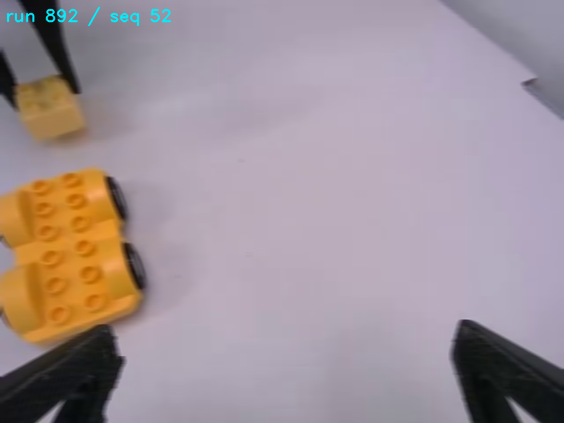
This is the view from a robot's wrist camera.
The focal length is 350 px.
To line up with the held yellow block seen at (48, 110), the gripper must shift left.
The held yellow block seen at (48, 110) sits 22.1 centimetres from the camera.
